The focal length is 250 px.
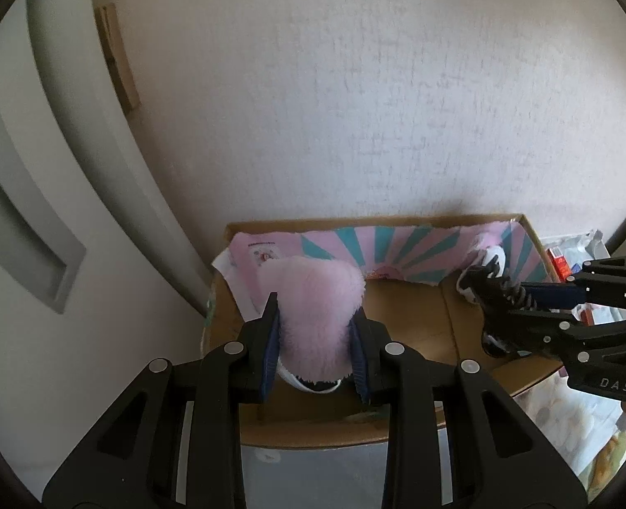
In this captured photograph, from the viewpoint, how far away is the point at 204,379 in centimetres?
6.3

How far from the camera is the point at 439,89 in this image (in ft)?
0.462

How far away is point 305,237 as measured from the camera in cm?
24.9

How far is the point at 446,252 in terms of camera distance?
25.0 centimetres

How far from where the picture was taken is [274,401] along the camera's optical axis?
24.8 cm

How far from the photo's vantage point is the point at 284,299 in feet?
0.366

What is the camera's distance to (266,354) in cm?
8.1

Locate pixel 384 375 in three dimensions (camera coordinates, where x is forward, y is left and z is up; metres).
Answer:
(0.071, -0.022, -0.038)

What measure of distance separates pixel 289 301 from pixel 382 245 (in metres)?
0.180

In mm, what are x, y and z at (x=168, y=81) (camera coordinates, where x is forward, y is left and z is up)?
(132, 107, 126)

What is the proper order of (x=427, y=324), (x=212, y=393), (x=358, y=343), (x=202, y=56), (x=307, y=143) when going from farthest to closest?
(x=427, y=324) → (x=307, y=143) → (x=202, y=56) → (x=358, y=343) → (x=212, y=393)

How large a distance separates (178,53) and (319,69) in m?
0.102

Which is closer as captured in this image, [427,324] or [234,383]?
[234,383]

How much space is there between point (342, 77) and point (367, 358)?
0.552 feet

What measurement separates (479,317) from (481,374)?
288 millimetres

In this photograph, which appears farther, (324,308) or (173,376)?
(324,308)

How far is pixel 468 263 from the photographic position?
255 mm

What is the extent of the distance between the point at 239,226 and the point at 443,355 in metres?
0.281

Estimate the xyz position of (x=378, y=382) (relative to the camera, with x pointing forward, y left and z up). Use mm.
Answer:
(69, -20, -39)

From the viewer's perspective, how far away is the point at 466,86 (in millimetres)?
135

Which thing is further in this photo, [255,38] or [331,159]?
[331,159]

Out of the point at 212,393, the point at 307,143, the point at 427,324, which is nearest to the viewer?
the point at 212,393

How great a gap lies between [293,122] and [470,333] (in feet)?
1.044
